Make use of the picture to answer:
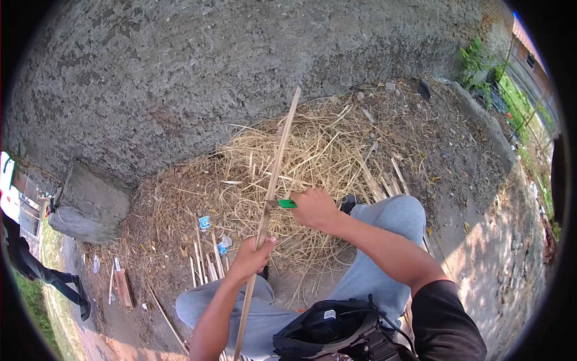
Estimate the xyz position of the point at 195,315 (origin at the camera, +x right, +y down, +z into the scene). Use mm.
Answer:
(-202, 312, 312)

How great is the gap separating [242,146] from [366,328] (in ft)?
2.778

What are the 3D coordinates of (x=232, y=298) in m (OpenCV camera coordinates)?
(-0.102, 0.239, 0.313)

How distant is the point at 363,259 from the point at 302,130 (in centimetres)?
77.0

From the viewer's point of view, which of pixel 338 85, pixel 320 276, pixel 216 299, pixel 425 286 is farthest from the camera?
pixel 338 85

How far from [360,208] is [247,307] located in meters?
0.589

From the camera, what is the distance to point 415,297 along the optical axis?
21.6 centimetres

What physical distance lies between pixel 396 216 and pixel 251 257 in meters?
0.315

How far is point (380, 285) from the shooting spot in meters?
0.332

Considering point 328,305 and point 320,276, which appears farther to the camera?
point 320,276

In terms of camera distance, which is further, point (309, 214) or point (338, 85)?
point (338, 85)

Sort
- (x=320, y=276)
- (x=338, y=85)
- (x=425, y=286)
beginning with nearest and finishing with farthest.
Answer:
(x=425, y=286)
(x=320, y=276)
(x=338, y=85)

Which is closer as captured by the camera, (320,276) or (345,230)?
(345,230)

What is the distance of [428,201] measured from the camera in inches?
29.18

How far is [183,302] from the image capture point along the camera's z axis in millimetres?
317

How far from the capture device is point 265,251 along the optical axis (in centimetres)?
36.8

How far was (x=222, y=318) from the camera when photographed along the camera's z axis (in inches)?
11.67

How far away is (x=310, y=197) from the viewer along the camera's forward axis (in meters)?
0.388

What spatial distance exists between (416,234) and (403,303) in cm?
19.8

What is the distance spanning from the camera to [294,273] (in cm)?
74.5

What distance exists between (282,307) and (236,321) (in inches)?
16.60

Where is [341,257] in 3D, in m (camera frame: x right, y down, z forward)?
(0.267, 0.344, 0.757)

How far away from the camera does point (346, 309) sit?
299mm
